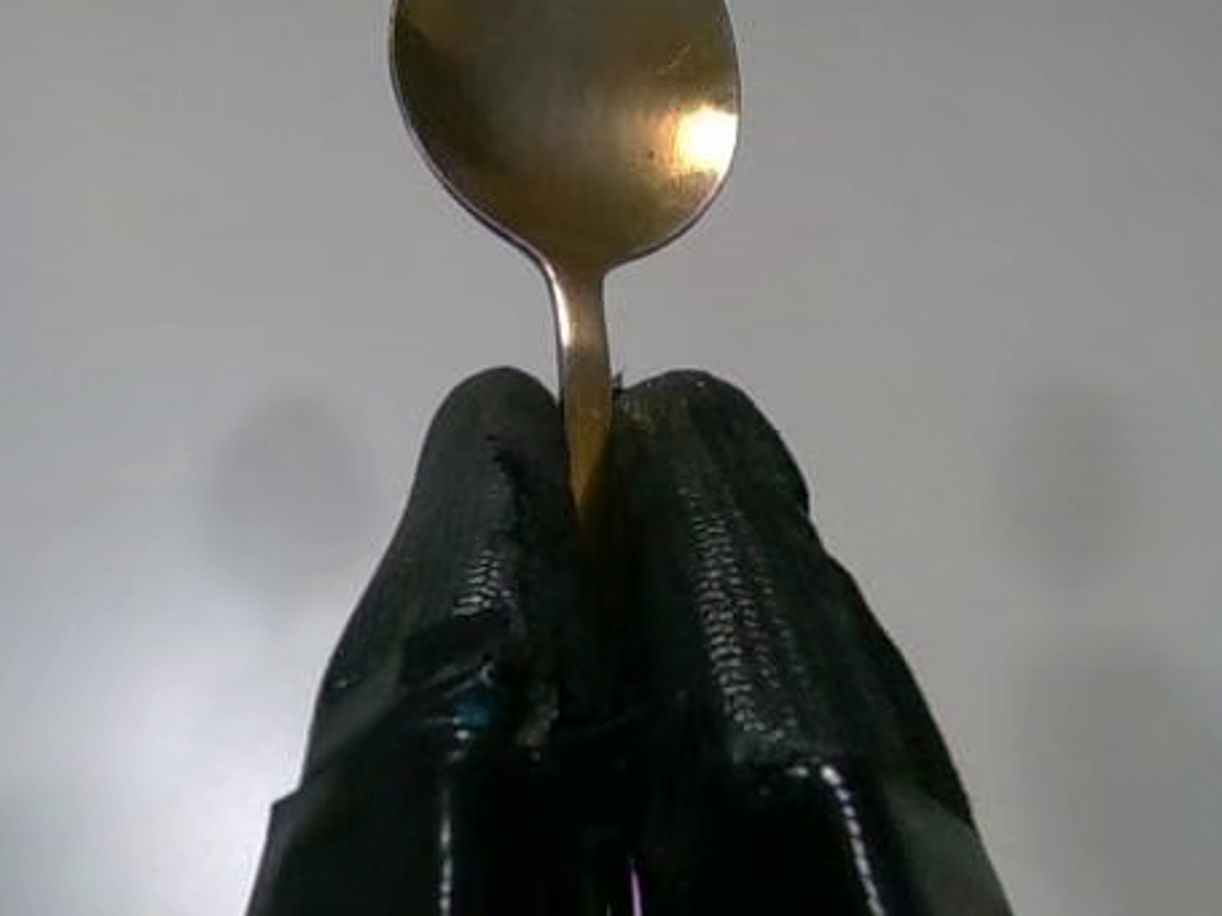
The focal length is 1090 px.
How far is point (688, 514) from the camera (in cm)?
7.4
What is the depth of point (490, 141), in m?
0.121
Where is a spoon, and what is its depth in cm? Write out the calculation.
Pixel: (559, 25)
Edge pixels: (469, 208), (737, 90)
Span in the image = sqrt((737 - 469)**2 + (208 - 90)**2) = 293 px
Actual span ~ 3.5 cm
Distance = focal length * actual span / span in the image = 1090 * 3.5 / 293 = 13.0 cm
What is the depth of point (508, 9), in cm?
12.5
